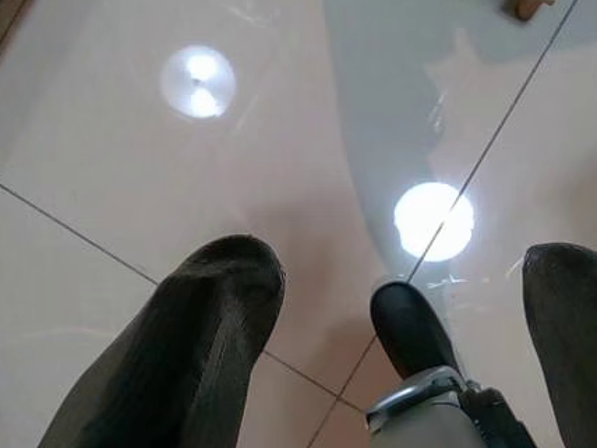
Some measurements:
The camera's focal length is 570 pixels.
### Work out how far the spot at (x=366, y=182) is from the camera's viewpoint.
672 millimeters

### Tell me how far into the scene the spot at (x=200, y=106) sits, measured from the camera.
695 millimeters

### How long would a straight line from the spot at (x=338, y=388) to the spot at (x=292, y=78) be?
376 millimeters

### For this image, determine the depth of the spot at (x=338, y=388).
681 millimeters

